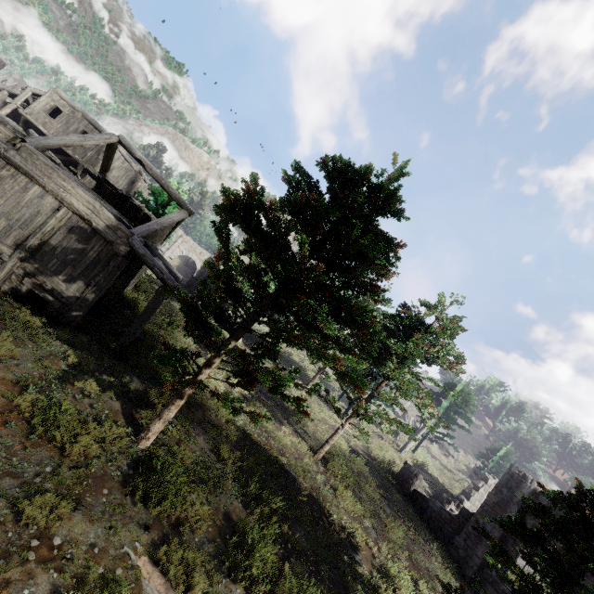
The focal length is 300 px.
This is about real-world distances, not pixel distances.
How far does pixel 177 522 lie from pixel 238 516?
81.3 inches

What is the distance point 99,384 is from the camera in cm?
905

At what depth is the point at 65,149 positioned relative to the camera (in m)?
22.6

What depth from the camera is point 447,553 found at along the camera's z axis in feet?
47.3

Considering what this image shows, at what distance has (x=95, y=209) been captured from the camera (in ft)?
36.1

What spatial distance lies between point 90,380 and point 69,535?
462 centimetres

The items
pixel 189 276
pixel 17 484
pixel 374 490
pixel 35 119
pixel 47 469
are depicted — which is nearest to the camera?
pixel 17 484

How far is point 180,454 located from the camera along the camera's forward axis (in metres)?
8.63

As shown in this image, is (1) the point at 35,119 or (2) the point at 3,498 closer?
(2) the point at 3,498

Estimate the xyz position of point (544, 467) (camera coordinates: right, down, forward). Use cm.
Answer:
(4999, 3442, 6003)

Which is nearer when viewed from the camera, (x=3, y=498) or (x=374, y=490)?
(x=3, y=498)

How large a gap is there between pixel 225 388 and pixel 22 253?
396 inches

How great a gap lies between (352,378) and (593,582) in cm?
1630

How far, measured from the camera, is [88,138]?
1319 centimetres

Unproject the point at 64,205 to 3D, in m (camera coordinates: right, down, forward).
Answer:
(-8.35, -3.28, 10.67)

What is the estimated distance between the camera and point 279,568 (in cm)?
774

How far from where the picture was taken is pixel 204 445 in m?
10.0

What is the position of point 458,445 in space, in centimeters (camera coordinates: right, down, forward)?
(3168, 2913, 5844)

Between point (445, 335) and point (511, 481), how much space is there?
352 inches

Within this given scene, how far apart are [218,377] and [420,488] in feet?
50.6

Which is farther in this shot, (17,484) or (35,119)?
(35,119)

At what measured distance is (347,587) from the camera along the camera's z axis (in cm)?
891

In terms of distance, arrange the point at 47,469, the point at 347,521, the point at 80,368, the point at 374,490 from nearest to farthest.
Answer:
the point at 47,469, the point at 80,368, the point at 347,521, the point at 374,490
